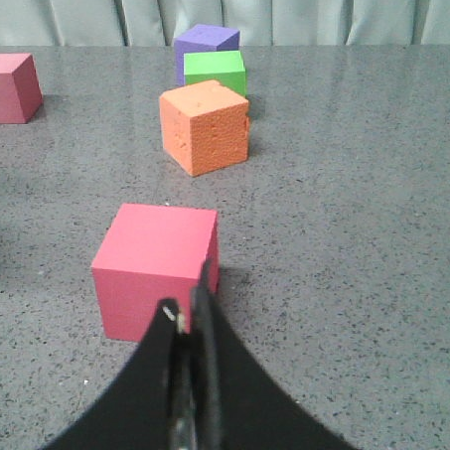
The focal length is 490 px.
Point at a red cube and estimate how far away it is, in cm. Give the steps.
Pixel: (1, 87)
Edges: (0, 53), (1, 122)
Span in pixels = √((1 − 0)² + (122 − 53)²) = 69 px
Real span ≈ 7.9 cm
Distance = focal length × real span / span in pixels = 490 × 7.9 / 69 = 56.1 cm
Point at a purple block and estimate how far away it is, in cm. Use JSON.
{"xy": [203, 38], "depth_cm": 58.1}
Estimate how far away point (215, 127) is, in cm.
42.7
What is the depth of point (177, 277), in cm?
25.9
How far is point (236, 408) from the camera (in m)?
0.070
